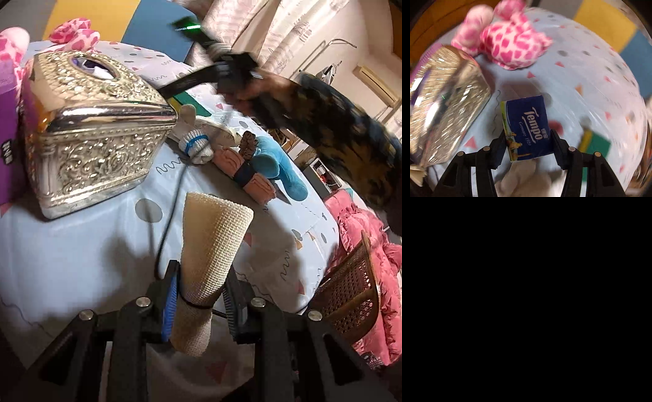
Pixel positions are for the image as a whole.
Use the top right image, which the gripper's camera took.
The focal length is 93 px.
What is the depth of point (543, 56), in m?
0.236
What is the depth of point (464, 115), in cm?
13.0
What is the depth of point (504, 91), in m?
0.186
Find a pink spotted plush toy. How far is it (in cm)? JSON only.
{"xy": [506, 45], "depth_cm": 13.5}
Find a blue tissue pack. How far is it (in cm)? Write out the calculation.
Location: (526, 127)
Endpoints: (505, 132), (548, 124)
Span in the image = √((548 - 505)² + (132 - 124)²) = 44 px
Actual span ≈ 4.9 cm
Distance = focal length × actual span / span in the image = 93 × 4.9 / 44 = 10.4 cm
